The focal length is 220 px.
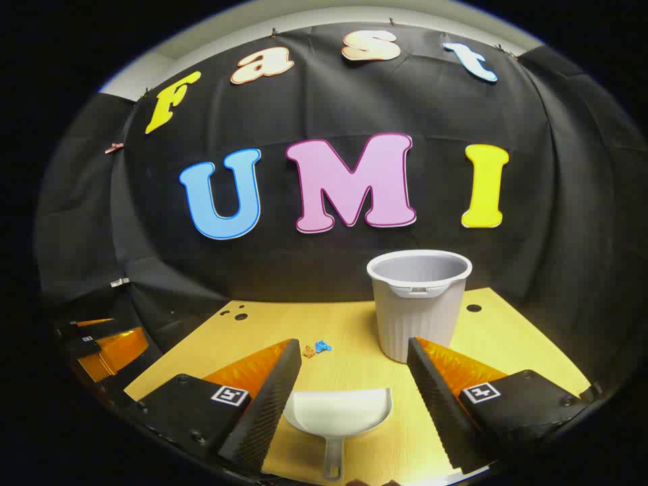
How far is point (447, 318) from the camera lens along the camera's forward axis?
34.8cm

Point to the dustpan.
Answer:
(337, 414)

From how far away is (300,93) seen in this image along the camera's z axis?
1.695 ft

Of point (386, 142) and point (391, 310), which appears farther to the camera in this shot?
point (386, 142)

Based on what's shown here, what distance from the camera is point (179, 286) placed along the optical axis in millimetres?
722

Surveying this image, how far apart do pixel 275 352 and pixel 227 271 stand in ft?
2.286

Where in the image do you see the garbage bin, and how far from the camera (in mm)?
[418,304], 341 mm

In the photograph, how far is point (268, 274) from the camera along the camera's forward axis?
2.395 ft

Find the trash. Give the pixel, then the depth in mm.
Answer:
(318, 349), 491 mm

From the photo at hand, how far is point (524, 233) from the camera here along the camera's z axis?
542 millimetres

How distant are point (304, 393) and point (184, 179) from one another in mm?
807

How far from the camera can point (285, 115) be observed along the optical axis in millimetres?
544

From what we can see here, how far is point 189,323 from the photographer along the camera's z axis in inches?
27.81

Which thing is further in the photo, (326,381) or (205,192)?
(205,192)

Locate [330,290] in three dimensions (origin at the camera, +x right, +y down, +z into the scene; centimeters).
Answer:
(2.0, 18.5, 72.6)

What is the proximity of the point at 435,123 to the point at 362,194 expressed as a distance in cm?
34.7

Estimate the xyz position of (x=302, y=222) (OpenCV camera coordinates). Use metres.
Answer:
(-0.067, -0.070, 0.647)

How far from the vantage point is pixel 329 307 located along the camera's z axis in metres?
0.737

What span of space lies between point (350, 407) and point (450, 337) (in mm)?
280

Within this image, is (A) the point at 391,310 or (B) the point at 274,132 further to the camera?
(B) the point at 274,132
